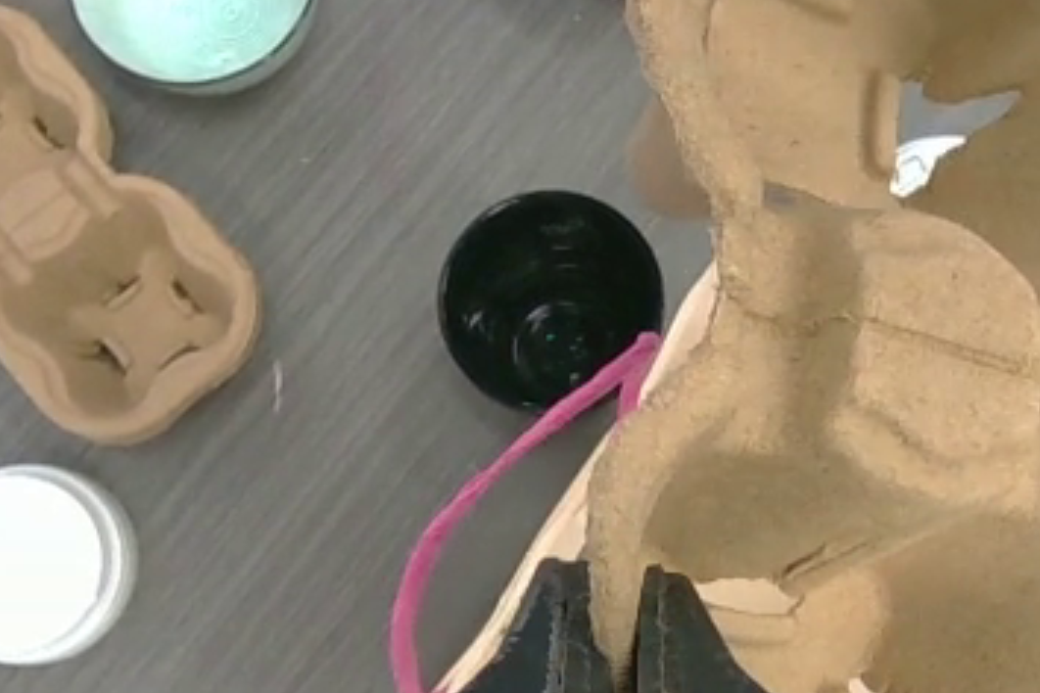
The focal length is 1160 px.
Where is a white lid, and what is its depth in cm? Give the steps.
Location: (30, 550)
Opposite edges: (24, 465), (24, 662)
Apparent size = 662 - 465 = 197 px
Physical size ≈ 8.7 cm
Distance from the camera = focal length * physical size / apparent size = 1160 * 8.7 / 197 = 51.2 cm
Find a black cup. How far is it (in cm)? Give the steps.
Location: (553, 286)
Opposite edges: (452, 357), (632, 226)
Apparent size = sqrt((632 - 452)^2 + (357 - 226)^2) = 223 px
Physical size ≈ 8.8 cm
Distance from the camera = focal length * physical size / apparent size = 1160 * 8.8 / 223 = 45.8 cm
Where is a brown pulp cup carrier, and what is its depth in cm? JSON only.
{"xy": [121, 309], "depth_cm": 53.4}
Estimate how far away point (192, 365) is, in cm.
49.2
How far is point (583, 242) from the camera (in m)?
0.47
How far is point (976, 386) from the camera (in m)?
0.15
